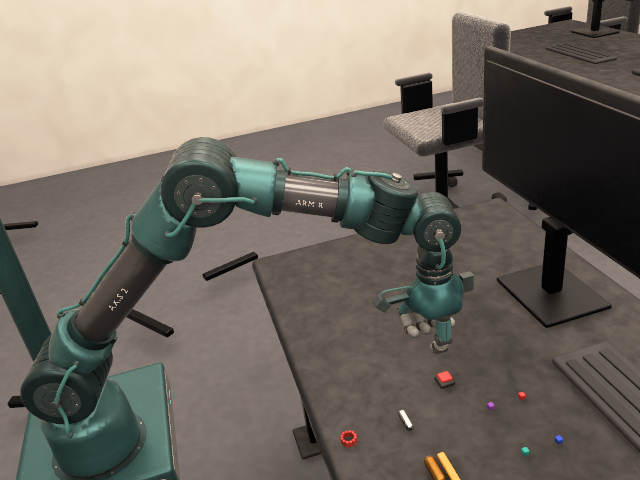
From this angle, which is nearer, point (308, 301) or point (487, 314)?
point (487, 314)

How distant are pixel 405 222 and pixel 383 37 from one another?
14.443 ft

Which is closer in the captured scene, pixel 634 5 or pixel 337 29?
pixel 634 5

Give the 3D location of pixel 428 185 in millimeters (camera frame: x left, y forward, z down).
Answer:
(-685, 3752, -344)

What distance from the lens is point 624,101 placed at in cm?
106.7

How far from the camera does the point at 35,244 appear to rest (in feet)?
12.122

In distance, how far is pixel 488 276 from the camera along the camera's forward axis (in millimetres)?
1574

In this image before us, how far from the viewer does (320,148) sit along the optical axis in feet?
14.813

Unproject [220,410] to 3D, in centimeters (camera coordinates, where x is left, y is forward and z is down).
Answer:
(38.3, 228.9, 65.7)

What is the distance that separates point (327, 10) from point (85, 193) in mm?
2342

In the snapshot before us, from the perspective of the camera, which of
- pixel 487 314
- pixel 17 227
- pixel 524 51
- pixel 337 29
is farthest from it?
pixel 337 29

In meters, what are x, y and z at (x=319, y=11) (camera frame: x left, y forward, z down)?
(0.004, 4.711, -1.812)

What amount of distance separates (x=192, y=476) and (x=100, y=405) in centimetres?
110.1

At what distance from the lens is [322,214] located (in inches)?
35.06

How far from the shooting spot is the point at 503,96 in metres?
1.436

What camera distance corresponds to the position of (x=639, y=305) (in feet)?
4.600

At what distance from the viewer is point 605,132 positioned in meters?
1.126

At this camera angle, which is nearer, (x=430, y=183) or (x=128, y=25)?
(x=430, y=183)

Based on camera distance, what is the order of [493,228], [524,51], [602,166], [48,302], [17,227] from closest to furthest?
[602,166]
[493,228]
[48,302]
[524,51]
[17,227]

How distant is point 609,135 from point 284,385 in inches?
63.82

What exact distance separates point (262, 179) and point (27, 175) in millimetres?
4416

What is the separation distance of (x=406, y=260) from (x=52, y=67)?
370.3 cm

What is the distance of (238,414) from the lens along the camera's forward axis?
2260 mm
